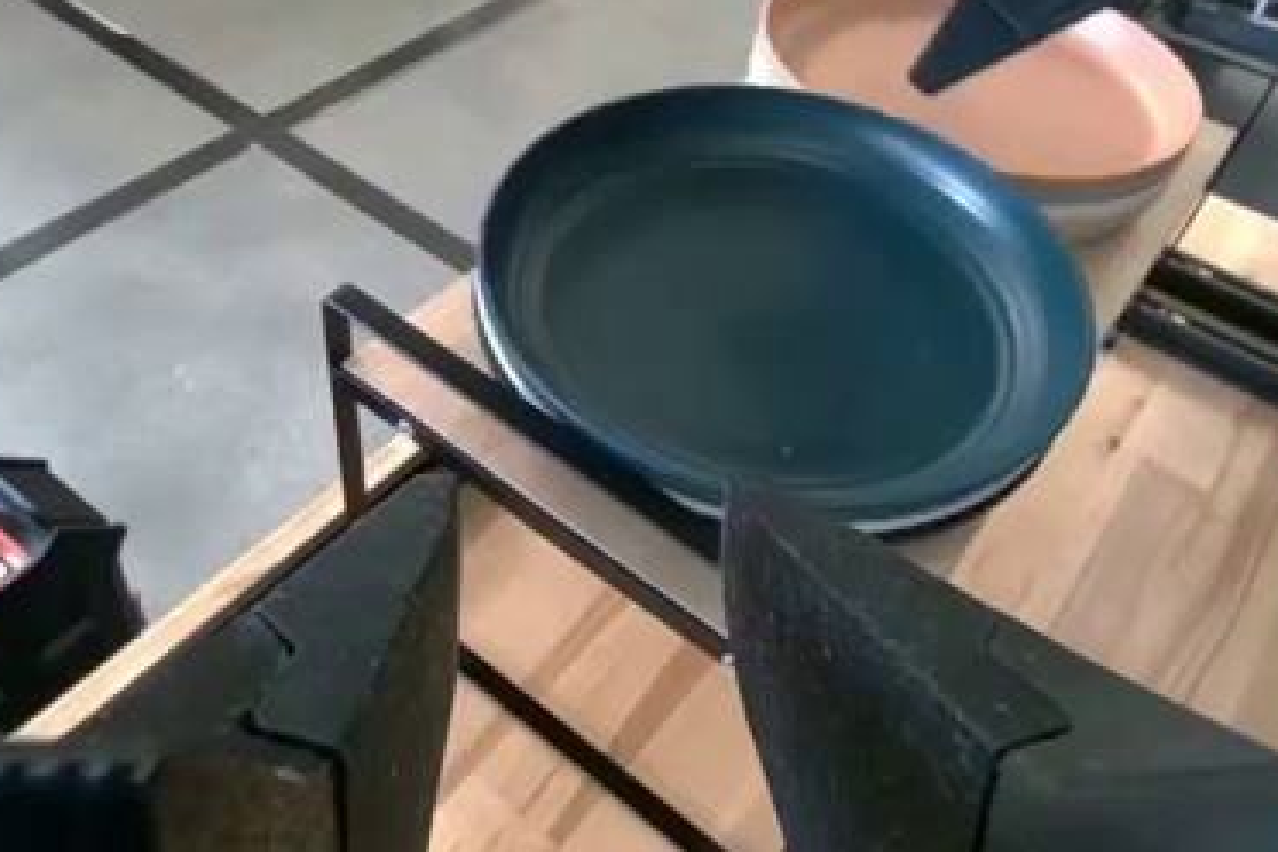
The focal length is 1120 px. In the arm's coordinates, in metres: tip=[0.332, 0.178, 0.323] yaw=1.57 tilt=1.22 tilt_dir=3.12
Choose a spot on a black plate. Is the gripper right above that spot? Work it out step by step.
Black plate: at (785, 307)
Spot straight below the gripper: below the picture
Gap right in the picture ≈ 0.092 m
Gap up in the picture ≈ 0.225 m
Picture right, in the arm's axes = (cos(yaw), sin(yaw)) = (cos(1.57), sin(1.57)) = (0.001, 1.000)
Picture up, in the arm's axes = (-sin(yaw), cos(yaw)) = (-1.000, 0.001)
Move = gap right × picture right + gap up × picture up = 0.092 × (0.001, 1.000) + 0.225 × (-1.000, 0.001) = (-0.225, 0.092) m
Goal = tip + move = (0.332, 0.178) + (-0.225, 0.092) = (0.107, 0.270) m
Distance to move = √((-0.225)² + 0.092²) = 0.243 m
Lined up (within 0.02 m)? 0.243 ≥ 0.02, so no
